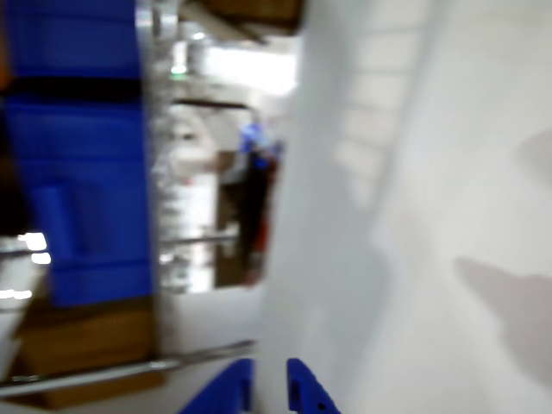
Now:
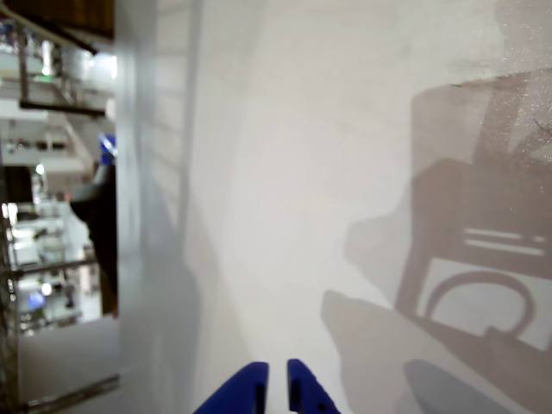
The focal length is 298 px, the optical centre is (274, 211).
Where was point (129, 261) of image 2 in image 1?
[280, 238]
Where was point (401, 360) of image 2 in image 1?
out of view
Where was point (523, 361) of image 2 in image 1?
out of view
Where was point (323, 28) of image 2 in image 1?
out of view
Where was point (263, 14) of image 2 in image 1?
out of view
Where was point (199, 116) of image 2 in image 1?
[434, 92]
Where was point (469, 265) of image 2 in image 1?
out of view
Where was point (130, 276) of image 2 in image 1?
[279, 252]
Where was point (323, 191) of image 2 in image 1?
out of view
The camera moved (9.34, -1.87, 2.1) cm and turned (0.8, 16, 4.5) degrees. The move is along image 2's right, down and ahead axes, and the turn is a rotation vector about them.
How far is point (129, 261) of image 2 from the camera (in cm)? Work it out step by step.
Match in image 1: (280, 238)
Lens distortion: small
Corrected for the turn = (280, 238) rotated by (-0.8, -16, -4.5) degrees = (197, 246)
Shift in x = 197 - 129 = 68 px
Pixels from centre = 197 - 274 = -77 px
Depth = (focal length * move right - pixels from centre * move ahead) / shift = (298 * 9.34 - (-77) * 2.1) / 68 = (2783.32 - (-161.7)) / 68 = 2945.02 / 68 = 43.3 cm
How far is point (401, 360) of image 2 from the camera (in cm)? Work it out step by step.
Match in image 1: out of view, so can't triangulate
Depth by eye ~ 10.3 cm
